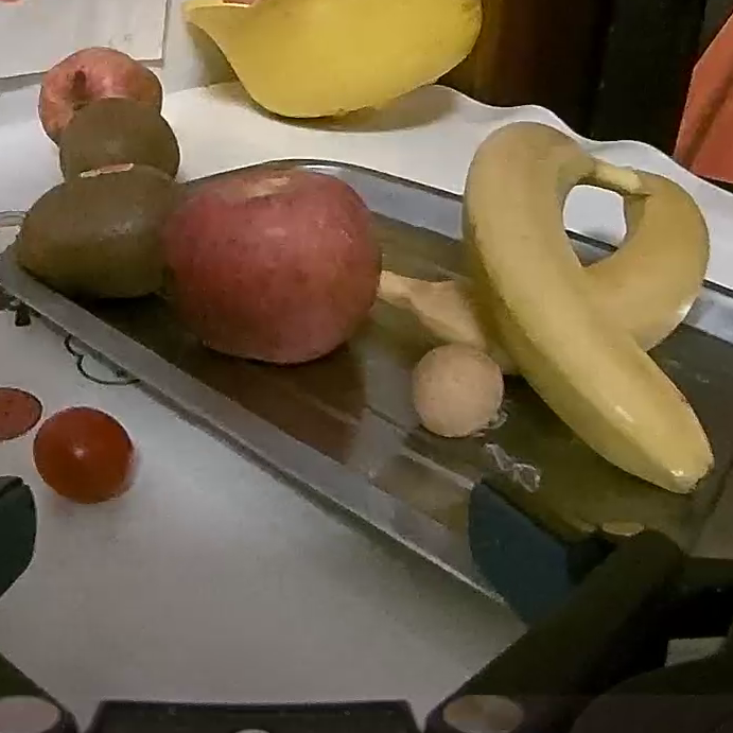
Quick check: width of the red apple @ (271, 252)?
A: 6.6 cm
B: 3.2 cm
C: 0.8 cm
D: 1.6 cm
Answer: A
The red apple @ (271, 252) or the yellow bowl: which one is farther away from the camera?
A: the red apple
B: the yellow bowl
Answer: B
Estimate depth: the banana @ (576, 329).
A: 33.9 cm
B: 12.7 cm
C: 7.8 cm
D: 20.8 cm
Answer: D
